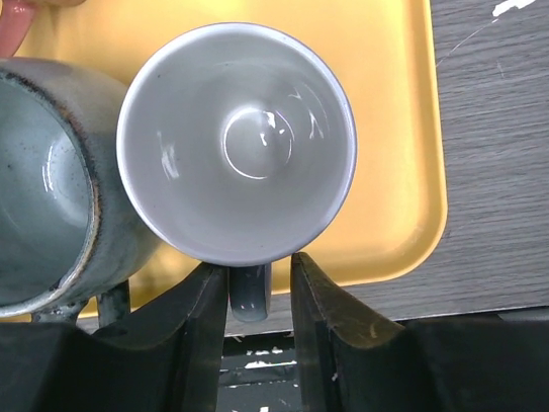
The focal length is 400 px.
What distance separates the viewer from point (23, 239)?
0.578 feet

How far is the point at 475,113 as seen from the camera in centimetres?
19.3

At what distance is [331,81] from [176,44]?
0.143 feet

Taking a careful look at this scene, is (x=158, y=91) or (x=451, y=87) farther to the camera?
(x=451, y=87)

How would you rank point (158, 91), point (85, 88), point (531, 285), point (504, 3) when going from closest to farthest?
1. point (158, 91)
2. point (85, 88)
3. point (504, 3)
4. point (531, 285)

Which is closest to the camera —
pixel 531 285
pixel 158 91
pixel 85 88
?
pixel 158 91

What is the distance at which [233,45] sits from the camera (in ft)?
0.37

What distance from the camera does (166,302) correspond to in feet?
0.30

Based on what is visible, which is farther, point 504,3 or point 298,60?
point 504,3

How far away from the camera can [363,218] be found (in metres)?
0.20

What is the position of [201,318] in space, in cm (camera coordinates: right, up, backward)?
(-1.6, -2.4, -8.4)

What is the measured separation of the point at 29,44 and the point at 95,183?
5.02 inches

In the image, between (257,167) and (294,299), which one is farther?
(257,167)

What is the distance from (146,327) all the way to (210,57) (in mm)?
78

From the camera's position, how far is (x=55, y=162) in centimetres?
19.6

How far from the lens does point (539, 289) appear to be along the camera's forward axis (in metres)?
0.20

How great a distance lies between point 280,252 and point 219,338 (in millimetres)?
30

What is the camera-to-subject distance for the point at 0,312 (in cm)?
12.4

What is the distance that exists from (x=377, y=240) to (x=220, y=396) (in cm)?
12.5

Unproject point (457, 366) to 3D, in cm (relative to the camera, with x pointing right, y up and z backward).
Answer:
(1.5, -1.3, -3.2)

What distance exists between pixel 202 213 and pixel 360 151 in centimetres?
10.2

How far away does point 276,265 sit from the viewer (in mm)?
207

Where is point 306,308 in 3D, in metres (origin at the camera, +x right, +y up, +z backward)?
(0.008, -0.024, -0.093)
